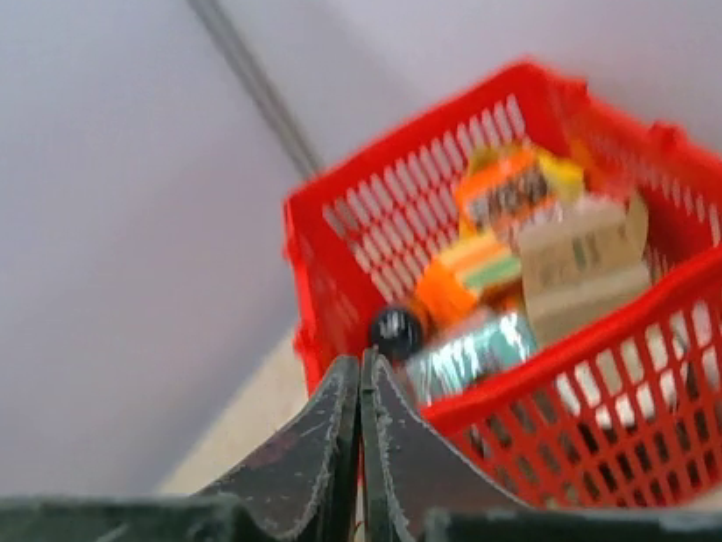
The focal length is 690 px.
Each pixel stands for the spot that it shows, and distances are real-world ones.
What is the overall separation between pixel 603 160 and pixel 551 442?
31.1cm

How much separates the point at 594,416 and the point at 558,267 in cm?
17.5

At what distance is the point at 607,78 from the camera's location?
731 millimetres

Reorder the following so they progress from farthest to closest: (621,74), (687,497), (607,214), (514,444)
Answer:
(621,74) > (607,214) > (687,497) > (514,444)

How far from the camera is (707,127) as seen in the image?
0.704m

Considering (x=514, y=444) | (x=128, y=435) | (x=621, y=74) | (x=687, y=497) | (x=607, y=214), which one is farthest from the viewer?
(x=128, y=435)

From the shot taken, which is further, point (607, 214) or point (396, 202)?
point (396, 202)

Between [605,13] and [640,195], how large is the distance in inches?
9.04

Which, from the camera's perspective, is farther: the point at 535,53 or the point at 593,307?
the point at 535,53

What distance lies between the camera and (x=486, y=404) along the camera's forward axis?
0.389 metres

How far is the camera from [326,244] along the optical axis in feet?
2.521

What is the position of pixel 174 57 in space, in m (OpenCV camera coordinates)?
(-0.260, -0.299, 0.964)

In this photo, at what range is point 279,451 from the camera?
0.300 ft

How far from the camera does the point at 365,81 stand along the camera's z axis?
3.087 feet

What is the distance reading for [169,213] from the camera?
96.0 centimetres

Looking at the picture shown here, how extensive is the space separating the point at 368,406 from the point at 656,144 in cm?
45.9

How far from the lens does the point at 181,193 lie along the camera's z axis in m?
0.973

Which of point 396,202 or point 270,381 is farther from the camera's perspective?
point 270,381

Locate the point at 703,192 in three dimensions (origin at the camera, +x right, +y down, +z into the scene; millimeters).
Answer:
(235, -54, 462)

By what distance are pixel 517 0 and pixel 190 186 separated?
51.2 cm

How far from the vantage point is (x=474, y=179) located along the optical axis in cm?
77.2

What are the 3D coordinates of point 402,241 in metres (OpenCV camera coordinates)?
(0.049, -0.035, 0.811)

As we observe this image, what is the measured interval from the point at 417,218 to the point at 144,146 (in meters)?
0.397
